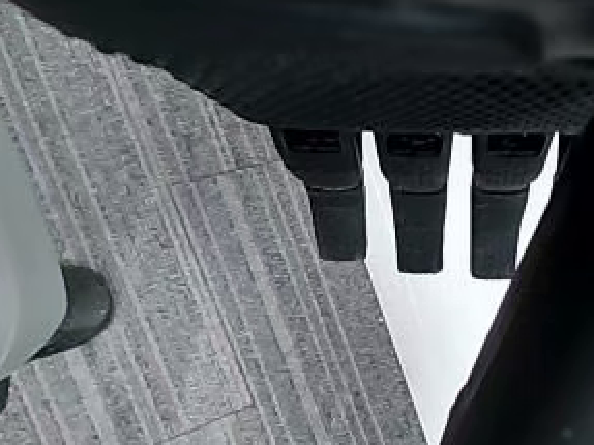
**What's the range from the camera to point (156, 222)? Reply in plain English.**
As far as I can tell, point (156, 222) is 61.6 centimeters from the camera.

**What's the range from the camera to point (499, 98)? Reply in plain English.**
As far as I can tell, point (499, 98) is 7.6 centimeters from the camera.

**What's the range from the camera to point (456, 437)? Reply in plain English.**
As far as I can tell, point (456, 437) is 5.9 centimeters from the camera.

**What's the range from the camera to point (439, 85)? Reply in plain English.**
As far as I can tell, point (439, 85) is 7.5 centimeters from the camera.

**What's the range from the camera to point (116, 236)? Reply in plain English.**
As far as I can tell, point (116, 236) is 60.7 centimeters from the camera.

**What's the range from the camera to point (123, 274)? Reply in plain English.**
As far as I can tell, point (123, 274) is 60.3 centimeters from the camera.

